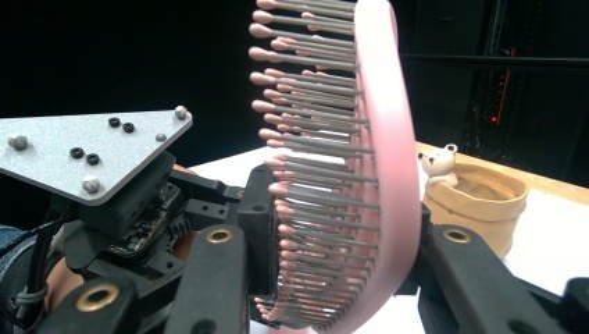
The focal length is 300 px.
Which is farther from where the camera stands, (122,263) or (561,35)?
(561,35)

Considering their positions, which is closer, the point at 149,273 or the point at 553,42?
the point at 149,273

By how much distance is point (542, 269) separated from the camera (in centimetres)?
26.7

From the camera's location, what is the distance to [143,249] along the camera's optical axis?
14.7 cm

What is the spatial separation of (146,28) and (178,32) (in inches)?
3.97

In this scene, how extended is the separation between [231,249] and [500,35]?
6.913ft

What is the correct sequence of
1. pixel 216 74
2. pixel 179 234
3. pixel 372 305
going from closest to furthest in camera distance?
pixel 372 305
pixel 179 234
pixel 216 74

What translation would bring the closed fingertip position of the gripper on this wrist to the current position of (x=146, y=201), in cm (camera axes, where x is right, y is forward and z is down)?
(-8.1, 3.5, 1.0)

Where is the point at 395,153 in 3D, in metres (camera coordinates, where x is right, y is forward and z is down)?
(0.020, 0.061, -0.003)

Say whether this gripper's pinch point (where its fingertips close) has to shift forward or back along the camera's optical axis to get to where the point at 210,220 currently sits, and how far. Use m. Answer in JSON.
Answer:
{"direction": "forward", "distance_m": 0.060}

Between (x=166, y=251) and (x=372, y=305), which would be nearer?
(x=372, y=305)

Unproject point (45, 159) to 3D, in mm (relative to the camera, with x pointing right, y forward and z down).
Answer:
(-100, 120, -3)

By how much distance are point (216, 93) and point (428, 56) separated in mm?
834

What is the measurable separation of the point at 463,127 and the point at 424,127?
185 mm

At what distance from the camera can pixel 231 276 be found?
0.059 meters

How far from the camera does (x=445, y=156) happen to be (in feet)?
0.845

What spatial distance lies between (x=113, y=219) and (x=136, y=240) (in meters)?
0.019

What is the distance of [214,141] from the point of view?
3.954ft

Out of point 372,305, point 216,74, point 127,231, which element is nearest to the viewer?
point 372,305

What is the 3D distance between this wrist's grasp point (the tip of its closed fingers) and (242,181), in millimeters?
356

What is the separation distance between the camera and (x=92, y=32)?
848 millimetres

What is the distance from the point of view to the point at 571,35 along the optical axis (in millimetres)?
1340

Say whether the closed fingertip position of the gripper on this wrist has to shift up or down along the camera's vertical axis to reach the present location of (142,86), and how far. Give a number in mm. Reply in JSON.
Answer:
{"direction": "up", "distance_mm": 266}

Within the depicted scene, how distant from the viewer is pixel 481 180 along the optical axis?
288 millimetres

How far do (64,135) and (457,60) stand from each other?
1.230m

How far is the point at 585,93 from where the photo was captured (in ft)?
4.210

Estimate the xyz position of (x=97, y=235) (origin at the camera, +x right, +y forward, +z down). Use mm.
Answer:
(-96, 147, 34)
